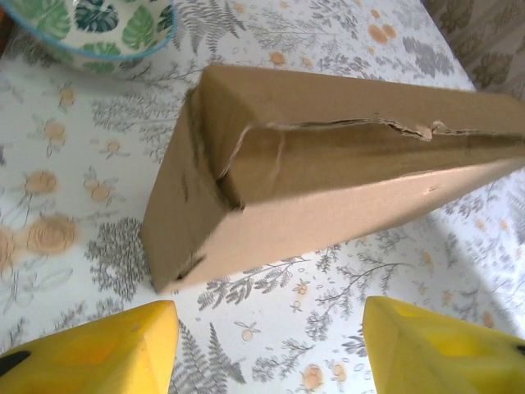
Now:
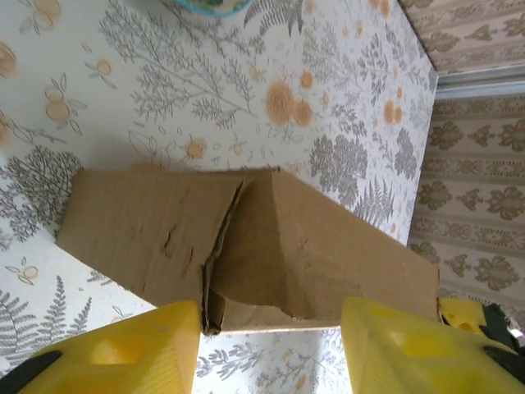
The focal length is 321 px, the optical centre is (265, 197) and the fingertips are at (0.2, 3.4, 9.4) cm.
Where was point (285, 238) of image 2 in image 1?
[238, 90]
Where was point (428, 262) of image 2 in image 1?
[501, 95]
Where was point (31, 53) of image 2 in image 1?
[62, 166]
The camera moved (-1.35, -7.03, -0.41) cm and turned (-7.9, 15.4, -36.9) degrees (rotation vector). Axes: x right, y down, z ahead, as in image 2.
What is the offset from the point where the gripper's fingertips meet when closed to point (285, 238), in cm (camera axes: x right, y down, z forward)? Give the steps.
Match in image 1: (238, 90)
Lens distortion: small
With the camera's turn undone = (238, 90) rotated by (7.9, -15.4, 36.9) degrees = (242, 14)
Shift in y = 14 - 238 = -224 px
Pixels from centre = 14 - 197 = -183 px
Depth = (focal length * move down - pixels from centre * move ahead) / shift = (321 * (-7.03) - (-183) * (-0.41)) / (-224) = (-2256.63 - 75.03) / (-224) = -2331.66 / (-224) = 10.4 cm
Right of the camera = (x - centre x) * depth / focal length = (285 - 265) * 10.4 / 321 = 0.6 cm
Down from the camera = (y - centre y) * depth / focal length = (238 - 197) * 10.4 / 321 = 1.3 cm
Offset = (right, down, depth) - fingertips = (0.6, 1.3, 10.4) - (0.2, 3.4, 9.4) = (0.4, -2.1, 1.0) cm
Between the fingers? no
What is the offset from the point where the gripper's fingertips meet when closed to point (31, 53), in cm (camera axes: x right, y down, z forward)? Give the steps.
Match in image 1: (62, 166)
Lens distortion: small
With the camera's turn undone = (62, 166) rotated by (7.9, -15.4, 36.9) degrees = (2, -74)
Shift in y = -74 - 53 = -127 px
Pixels from centre = -74 - 197 = -271 px
Depth = (focal length * move down - pixels from centre * move ahead) / shift = (321 * (-7.03) - (-271) * (-0.41)) / (-127) = (-2256.63 - 111.11) / (-127) = -2367.74 / (-127) = 18.6 cm
Right of the camera ~ -13.7 cm
Down from the camera ~ -8.5 cm
Offset = (right, down, depth) - fingertips = (-13.7, -8.5, 18.6) - (0.2, 3.4, 9.4) = (-13.9, -11.9, 9.2) cm
Between the fingers? no
